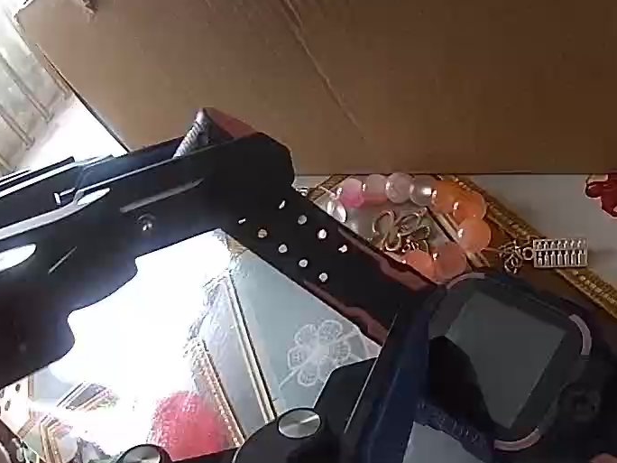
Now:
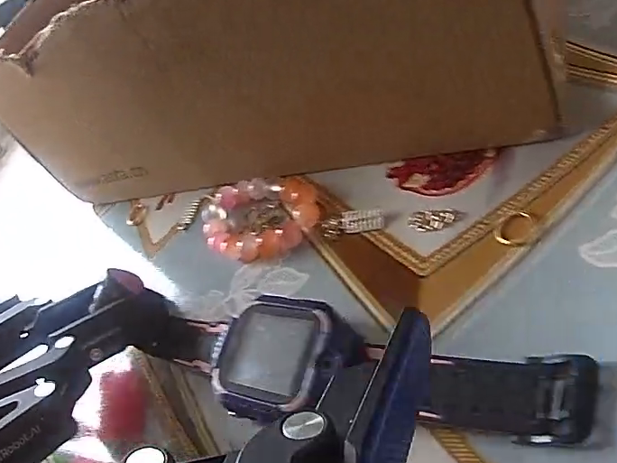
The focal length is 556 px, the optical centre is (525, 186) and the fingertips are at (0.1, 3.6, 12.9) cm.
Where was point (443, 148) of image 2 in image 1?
out of view
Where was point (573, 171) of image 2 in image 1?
out of view
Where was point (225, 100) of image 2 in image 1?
[371, 66]
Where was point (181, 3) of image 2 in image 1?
out of view
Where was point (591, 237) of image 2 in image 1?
out of view
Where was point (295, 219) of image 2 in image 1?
[456, 239]
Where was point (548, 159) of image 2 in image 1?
out of view
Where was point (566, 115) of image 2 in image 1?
out of view
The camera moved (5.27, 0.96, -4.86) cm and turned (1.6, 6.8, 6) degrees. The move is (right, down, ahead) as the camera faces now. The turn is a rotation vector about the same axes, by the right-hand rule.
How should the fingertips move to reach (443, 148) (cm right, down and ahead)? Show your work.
Match in image 1: out of view, so can't triangulate
Depth ≈ 20.7 cm
Right of the camera = (x - centre x) * depth / focal length = (443 - 525) * 20.7 / 556 = -3.1 cm
Down from the camera = (y - centre y) * depth / focal length = (148 - 186) * 20.7 / 556 = -1.4 cm
From the fingertips = (right, down, depth) - fingertips = (-3.1, -1.4, 20.7) - (0.1, 3.6, 12.9) = (-3.2, -5.0, 7.8) cm
Is that point where the fingertips would close? no
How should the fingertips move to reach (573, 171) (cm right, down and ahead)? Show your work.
Match in image 1: out of view, so can't triangulate
Depth ≈ 18.9 cm
Right of the camera = (x - centre x) * depth / focal length = (573 - 525) * 18.9 / 556 = 1.6 cm
Down from the camera = (y - centre y) * depth / focal length = (171 - 186) * 18.9 / 556 = -0.5 cm
From the fingertips = (right, down, depth) - fingertips = (1.6, -0.5, 18.9) - (0.1, 3.6, 12.9) = (1.5, -4.1, 6.0) cm
Is that point where the fingertips would close? no
